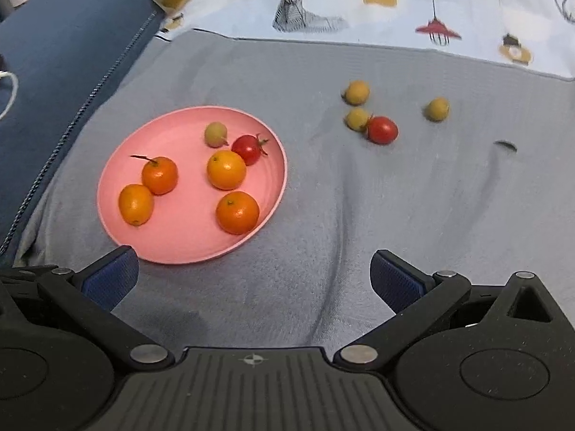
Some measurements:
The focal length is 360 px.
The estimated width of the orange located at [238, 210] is 1.5 inches.
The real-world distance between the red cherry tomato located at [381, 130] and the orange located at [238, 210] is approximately 7.0 inches.
